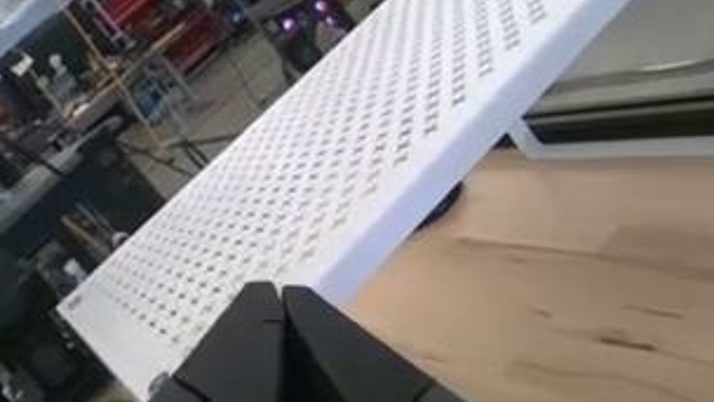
**Question:** I want to know how far the surface at <578, 276> is from the camera. A rough figure will do.
**Answer:** 43 centimetres.

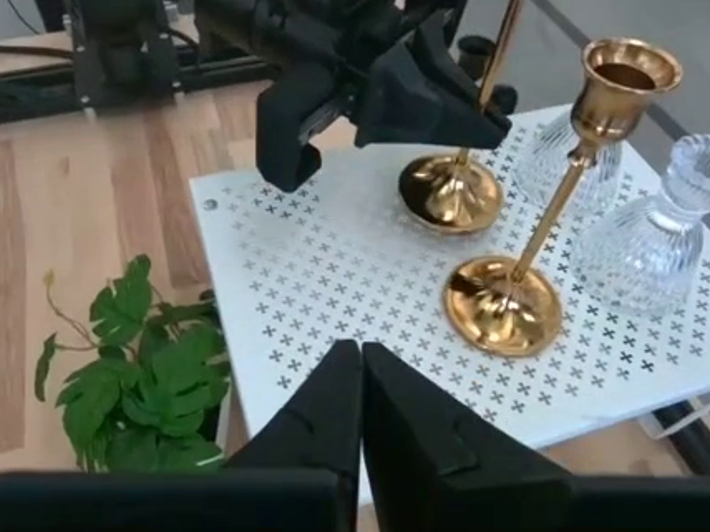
**Question:** I want to know how far the surface at <393, 70> is from the camera. A rough figure will do.
**Answer:** 28 centimetres.

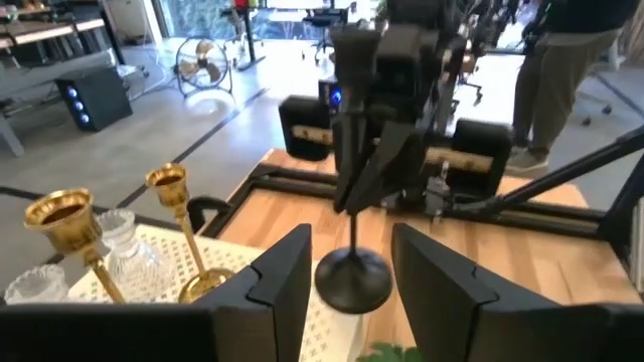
**Question:** I want to know how far the surface at <385, 16> is from the camera. A rough figure will do.
**Answer:** 27 centimetres.

